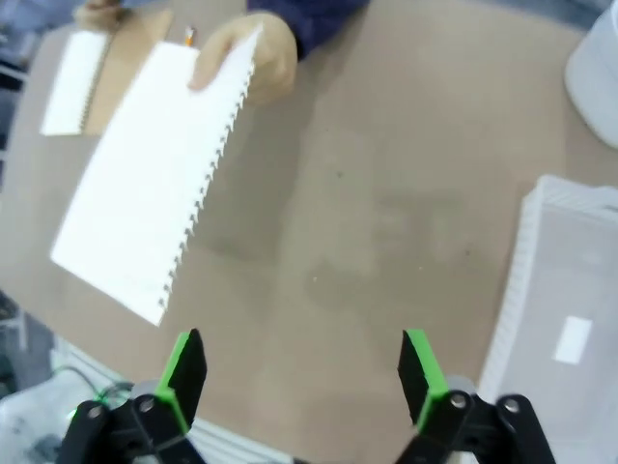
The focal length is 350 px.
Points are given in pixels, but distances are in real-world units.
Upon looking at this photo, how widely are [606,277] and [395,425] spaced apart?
29.0 centimetres

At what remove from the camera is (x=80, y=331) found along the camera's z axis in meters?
0.49

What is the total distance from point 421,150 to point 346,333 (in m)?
0.21

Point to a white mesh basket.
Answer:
[517, 280]

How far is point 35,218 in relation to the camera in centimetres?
52.4

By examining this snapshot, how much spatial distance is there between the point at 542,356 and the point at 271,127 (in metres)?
0.39

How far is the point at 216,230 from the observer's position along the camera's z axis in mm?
407

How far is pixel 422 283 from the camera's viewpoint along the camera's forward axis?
0.34 metres

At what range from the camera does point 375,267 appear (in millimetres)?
357

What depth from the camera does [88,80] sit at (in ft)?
1.55

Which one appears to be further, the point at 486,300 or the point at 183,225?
the point at 486,300

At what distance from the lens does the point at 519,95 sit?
30.9 cm

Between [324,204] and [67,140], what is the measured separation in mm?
474

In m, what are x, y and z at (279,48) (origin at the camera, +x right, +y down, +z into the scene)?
(-0.025, -0.166, 0.271)

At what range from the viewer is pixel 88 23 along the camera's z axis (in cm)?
40.3

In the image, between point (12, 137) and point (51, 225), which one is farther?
point (12, 137)

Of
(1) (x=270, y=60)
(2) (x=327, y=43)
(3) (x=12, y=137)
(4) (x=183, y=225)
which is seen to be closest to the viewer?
(4) (x=183, y=225)

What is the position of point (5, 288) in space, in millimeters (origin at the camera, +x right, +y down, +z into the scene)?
(-685, 105, 575)
